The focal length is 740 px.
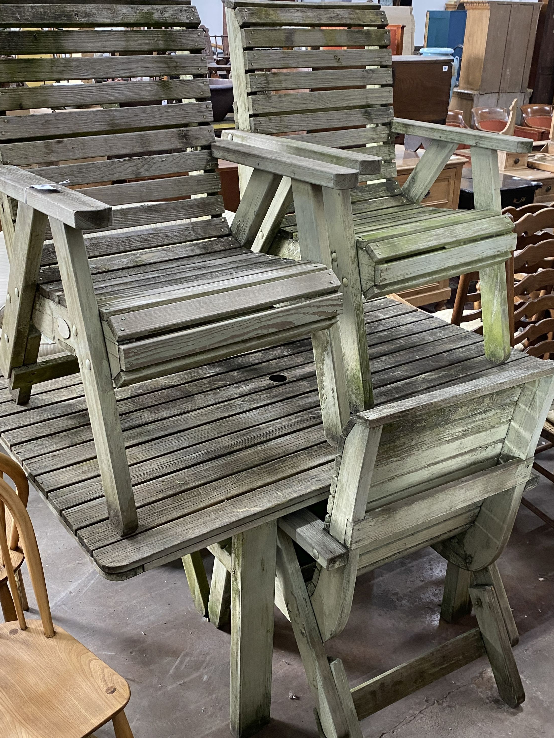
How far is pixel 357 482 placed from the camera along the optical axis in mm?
1262

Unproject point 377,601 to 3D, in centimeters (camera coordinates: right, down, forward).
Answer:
(31, 71, 224)

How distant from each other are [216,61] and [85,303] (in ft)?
23.9

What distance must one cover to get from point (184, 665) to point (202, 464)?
676mm

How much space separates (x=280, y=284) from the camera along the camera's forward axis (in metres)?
1.64

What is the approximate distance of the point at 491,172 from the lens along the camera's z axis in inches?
87.3

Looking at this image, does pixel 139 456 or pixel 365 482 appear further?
pixel 139 456

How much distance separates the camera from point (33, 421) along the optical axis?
1842 mm

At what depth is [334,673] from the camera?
5.23 feet

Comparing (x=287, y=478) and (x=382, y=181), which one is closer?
(x=287, y=478)

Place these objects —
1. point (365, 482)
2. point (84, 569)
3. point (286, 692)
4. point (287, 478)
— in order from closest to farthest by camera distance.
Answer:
point (365, 482) < point (287, 478) < point (286, 692) < point (84, 569)

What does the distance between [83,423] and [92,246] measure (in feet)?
1.79

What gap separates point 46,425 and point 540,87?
7.95 metres

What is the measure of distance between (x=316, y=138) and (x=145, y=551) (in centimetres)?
161

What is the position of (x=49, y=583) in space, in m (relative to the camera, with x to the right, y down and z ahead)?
(-0.72, 0.68, 2.31)

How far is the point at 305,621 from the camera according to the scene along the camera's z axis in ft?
5.24

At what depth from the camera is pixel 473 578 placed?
187 centimetres

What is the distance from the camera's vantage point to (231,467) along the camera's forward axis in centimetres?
166

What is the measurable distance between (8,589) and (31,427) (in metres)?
0.39

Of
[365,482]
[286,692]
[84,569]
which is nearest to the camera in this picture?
[365,482]

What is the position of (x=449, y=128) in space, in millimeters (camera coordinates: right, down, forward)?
(549, -766, 2372)

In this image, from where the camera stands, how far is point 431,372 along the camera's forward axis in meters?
2.13

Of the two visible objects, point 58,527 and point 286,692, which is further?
point 58,527
